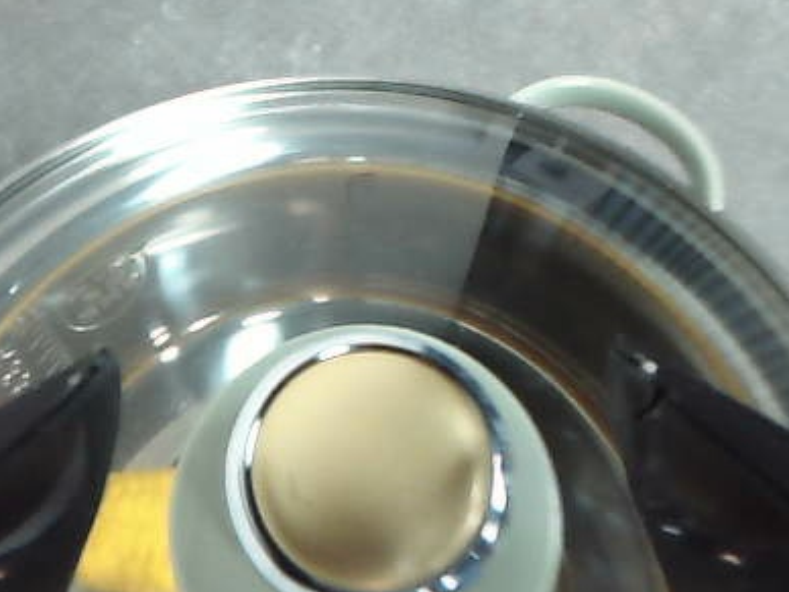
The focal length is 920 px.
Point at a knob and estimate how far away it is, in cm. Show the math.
Pixel: (371, 460)
Opposite edges: (264, 524), (483, 415)
Span in pixels = √((483 - 264)² + (524 - 415)²) = 245 px
Real span ≈ 3.9 cm
Depth = focal length · real span / span in pixels = 920 · 3.9 / 245 = 14.6 cm
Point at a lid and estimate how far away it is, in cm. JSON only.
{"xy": [310, 190], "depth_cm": 26.1}
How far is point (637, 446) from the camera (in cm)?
12.0
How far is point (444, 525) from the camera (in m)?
0.144
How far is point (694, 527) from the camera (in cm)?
10.6
